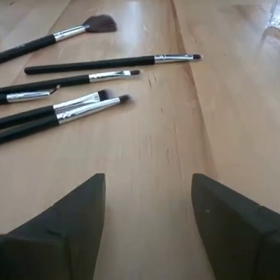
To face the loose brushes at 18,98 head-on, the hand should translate 87 millimetres to the left and 22 millimetres up.
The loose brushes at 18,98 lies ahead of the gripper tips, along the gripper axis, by 81 millimetres.
